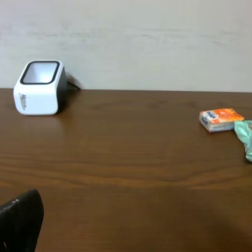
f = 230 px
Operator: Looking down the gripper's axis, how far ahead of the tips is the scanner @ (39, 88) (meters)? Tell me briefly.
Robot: Around 0.365 m to go.
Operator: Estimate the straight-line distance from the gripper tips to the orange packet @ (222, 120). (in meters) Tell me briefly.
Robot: Close to 0.374 m.
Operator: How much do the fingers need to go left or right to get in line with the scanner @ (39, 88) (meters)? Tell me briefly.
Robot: About 0.230 m to the left, I think.
